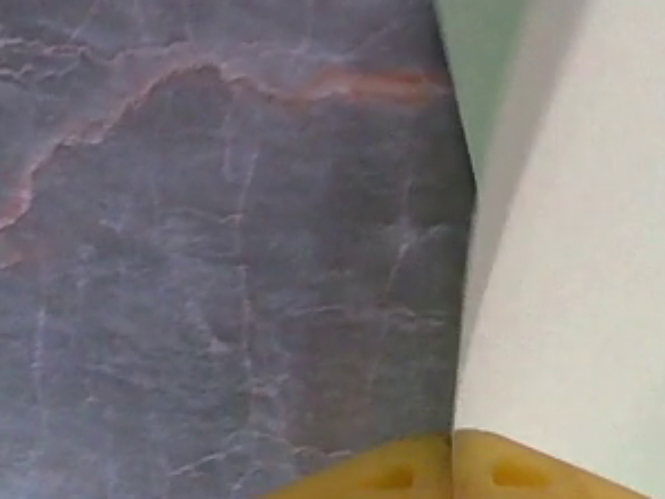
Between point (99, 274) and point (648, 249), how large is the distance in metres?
0.087

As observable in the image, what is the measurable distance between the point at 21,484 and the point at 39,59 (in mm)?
67

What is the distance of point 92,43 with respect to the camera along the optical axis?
0.473 ft

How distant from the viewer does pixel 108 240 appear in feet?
0.483

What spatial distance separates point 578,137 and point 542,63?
1.2 cm

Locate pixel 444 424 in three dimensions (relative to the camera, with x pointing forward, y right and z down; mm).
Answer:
(151, 19, 29)

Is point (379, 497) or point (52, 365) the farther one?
point (52, 365)

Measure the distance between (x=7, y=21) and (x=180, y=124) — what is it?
1.23 inches

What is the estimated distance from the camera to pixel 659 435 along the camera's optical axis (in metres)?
0.140

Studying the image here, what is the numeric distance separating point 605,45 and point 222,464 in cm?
9.1

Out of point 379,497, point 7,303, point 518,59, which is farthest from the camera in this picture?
point 7,303

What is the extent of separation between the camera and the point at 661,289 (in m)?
0.134

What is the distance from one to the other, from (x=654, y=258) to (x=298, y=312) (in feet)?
0.191

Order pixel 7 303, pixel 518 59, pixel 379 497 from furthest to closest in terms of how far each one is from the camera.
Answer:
pixel 7 303
pixel 518 59
pixel 379 497

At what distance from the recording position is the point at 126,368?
0.489 feet

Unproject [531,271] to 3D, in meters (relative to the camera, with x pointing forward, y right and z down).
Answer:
(0.130, 0.030, 0.003)

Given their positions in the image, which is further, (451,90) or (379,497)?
(451,90)

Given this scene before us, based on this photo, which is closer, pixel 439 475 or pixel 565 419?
pixel 439 475

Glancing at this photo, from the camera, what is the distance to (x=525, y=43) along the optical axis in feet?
0.417

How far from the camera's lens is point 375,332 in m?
0.149

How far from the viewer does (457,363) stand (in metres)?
0.149

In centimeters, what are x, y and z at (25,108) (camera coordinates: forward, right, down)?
(14.5, -4.8, -2.3)

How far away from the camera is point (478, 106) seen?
0.138 metres
